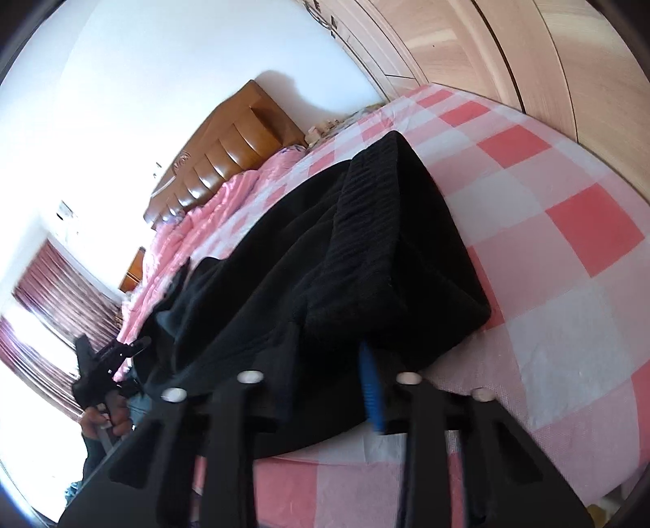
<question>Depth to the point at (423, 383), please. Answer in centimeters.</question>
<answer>7.3 cm</answer>
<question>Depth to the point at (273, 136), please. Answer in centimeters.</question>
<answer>147.2 cm</answer>
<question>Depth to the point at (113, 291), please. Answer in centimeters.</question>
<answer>295.5 cm</answer>
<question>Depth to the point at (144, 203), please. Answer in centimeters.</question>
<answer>200.9 cm</answer>
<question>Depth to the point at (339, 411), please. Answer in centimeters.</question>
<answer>11.4 cm</answer>
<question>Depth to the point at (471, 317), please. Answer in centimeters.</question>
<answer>10.1 cm</answer>
